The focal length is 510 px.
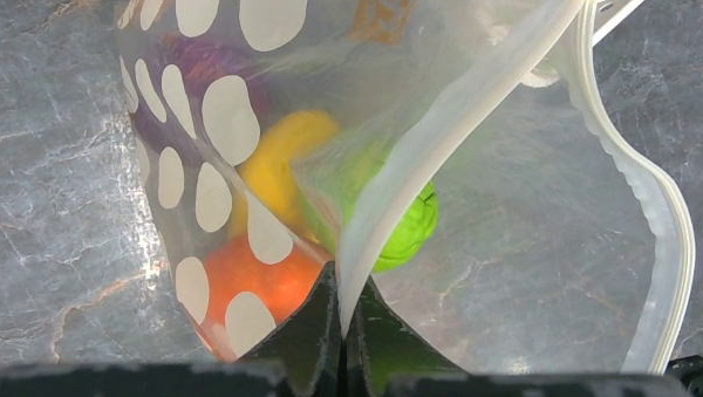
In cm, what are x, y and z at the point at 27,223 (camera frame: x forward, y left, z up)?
(30.5, 19.6, -1.5)

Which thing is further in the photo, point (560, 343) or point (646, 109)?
point (560, 343)

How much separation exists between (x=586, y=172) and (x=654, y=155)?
0.065 m

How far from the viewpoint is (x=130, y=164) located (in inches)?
12.27

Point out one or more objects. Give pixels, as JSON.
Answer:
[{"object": "dotted clear bag", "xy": [234, 123]}]

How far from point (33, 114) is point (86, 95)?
31mm

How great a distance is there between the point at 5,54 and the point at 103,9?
59mm

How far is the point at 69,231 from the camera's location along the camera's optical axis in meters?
0.312

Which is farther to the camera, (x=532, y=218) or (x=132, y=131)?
(x=532, y=218)

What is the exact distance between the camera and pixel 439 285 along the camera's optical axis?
39.0 cm

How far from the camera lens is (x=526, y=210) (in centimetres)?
39.3

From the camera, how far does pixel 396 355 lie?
3.18 inches

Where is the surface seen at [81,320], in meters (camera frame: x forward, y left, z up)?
(0.327, 0.176, -0.079)

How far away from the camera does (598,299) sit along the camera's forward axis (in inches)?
17.10

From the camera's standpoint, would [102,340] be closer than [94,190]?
No

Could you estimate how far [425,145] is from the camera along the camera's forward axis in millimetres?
105

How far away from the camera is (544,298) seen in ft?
1.374

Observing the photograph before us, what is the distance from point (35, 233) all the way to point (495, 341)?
13.56 inches
